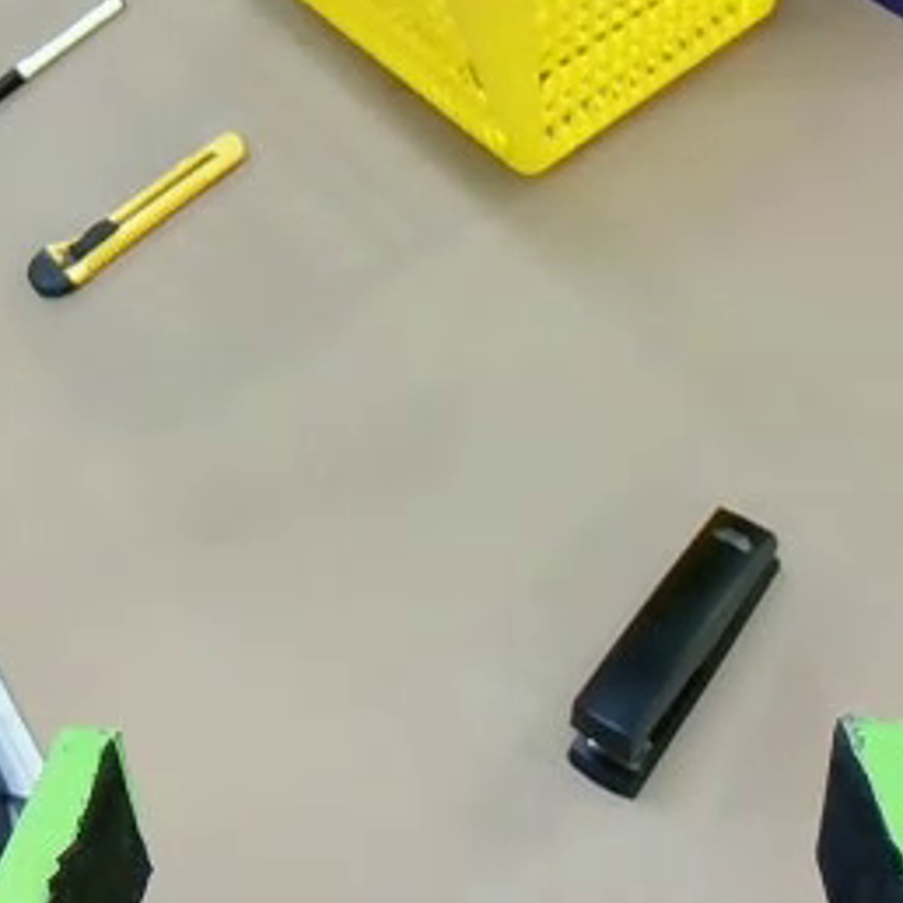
Operator: Along its longest axis, how long is the stapler?
(1) 6 cm
(2) 12 cm
(3) 23 cm
(4) 3 cm
Robot: (2) 12 cm
